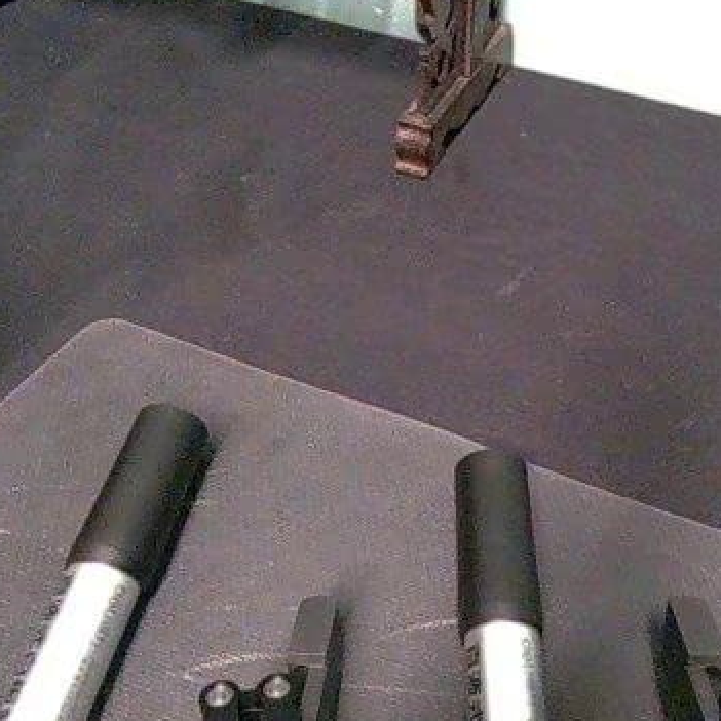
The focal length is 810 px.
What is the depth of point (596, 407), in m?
0.239
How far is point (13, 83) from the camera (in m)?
0.354
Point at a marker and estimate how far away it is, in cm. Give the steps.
Pixel: (134, 520)
Edges: (43, 626), (112, 658)
Span in the image = sqrt((112 - 43)^2 + (658 - 626)^2) = 76 px
True span: about 1.6 cm
Distance from the camera = focal length * true span / span in the image = 810 * 1.6 / 76 = 17.1 cm
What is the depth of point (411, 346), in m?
0.254
